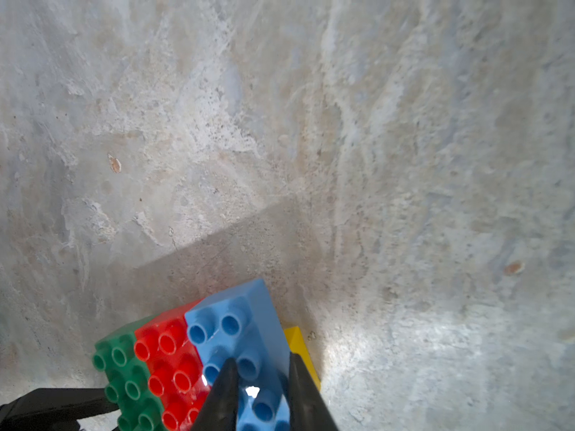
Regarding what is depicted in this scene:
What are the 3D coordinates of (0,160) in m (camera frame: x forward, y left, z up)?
(0.174, 0.237, 0.043)

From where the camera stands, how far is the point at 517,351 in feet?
0.35

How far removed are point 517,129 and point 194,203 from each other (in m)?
0.14

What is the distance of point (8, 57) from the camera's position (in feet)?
0.52

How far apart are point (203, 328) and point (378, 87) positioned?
0.12m

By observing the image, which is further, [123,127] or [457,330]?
[123,127]

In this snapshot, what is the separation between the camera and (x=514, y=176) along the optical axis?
10.1 centimetres

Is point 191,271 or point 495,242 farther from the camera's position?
point 191,271

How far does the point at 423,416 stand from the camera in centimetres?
11.8

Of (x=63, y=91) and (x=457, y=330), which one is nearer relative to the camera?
(x=457, y=330)

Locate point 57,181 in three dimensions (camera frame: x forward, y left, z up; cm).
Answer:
(16.0, 17.0, 2.4)

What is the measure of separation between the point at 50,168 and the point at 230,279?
6.26 inches

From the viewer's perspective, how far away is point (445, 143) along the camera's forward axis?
0.342 ft

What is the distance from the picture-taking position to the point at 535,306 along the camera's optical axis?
104 mm

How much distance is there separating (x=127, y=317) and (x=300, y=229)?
0.451ft

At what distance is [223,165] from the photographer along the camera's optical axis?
0.13m

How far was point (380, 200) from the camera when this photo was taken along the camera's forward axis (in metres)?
0.11

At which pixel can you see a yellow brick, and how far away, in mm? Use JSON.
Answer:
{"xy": [298, 342], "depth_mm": 120}
